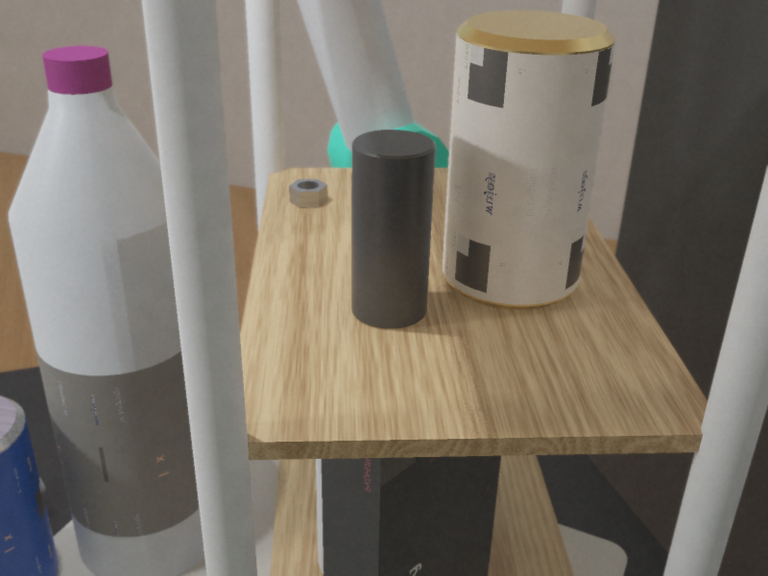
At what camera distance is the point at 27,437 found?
1.535 feet

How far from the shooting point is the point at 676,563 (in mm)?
339

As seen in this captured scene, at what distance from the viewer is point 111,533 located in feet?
1.629

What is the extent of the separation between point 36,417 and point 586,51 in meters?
0.515

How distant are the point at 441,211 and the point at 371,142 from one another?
0.144 metres

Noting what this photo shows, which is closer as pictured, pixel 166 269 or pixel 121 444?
pixel 166 269

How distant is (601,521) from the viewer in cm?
57.3

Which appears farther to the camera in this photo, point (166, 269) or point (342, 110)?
point (342, 110)

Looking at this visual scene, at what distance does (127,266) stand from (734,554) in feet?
2.023

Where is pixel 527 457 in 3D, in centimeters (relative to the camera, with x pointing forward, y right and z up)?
(61.6, 10.4, -12.3)

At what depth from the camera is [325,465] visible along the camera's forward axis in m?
0.394

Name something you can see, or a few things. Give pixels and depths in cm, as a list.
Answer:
- nut (308, 193): 48.1 cm
- cylinder (391, 227): 34.8 cm

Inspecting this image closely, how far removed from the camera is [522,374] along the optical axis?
34.4cm

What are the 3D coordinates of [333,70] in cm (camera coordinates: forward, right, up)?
(58.2, -3.5, 14.9)

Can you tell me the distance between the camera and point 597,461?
3.205 ft

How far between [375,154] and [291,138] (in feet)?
8.512

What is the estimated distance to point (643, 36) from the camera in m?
2.388
